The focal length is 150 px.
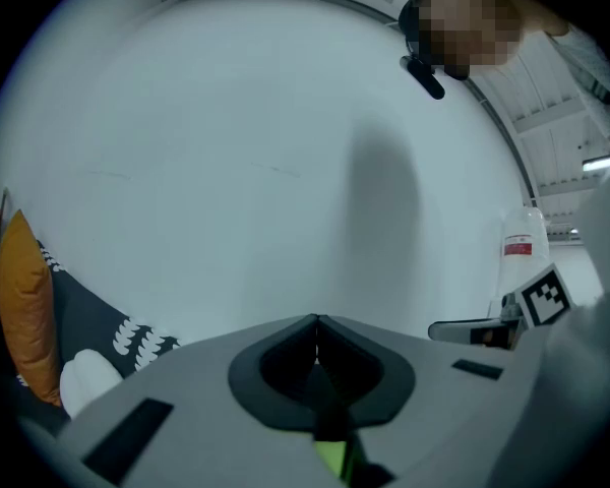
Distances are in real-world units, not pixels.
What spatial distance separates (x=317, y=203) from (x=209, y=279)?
0.811 feet

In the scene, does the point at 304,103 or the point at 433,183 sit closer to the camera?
the point at 304,103

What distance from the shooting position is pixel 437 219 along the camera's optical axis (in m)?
0.35

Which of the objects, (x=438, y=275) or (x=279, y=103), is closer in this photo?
(x=279, y=103)

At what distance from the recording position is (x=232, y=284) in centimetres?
26.3

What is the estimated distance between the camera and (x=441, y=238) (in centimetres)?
35.6

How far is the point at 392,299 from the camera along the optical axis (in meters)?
0.32

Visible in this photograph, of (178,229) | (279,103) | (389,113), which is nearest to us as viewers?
(178,229)

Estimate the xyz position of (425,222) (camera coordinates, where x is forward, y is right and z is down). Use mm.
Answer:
(343, 324, -59)

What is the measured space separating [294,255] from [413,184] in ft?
1.19

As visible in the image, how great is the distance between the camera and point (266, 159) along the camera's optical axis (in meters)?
0.28

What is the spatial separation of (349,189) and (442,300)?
0.45 m

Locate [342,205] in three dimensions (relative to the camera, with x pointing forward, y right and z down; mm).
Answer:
(300, 75, -78)

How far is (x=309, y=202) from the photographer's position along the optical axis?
0.947 feet

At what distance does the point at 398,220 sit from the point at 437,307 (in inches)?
12.30

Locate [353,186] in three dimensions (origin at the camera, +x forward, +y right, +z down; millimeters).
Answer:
(305, 102, -123)

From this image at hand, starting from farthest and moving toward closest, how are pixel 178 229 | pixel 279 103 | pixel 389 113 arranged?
pixel 389 113, pixel 279 103, pixel 178 229

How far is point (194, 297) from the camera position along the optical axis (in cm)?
24.8

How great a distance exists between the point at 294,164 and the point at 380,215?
21.6cm

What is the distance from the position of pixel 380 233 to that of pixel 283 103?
0.38m

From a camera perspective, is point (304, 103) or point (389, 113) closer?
point (304, 103)

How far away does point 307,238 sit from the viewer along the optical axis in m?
0.29

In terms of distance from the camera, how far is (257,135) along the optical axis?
0.27 metres
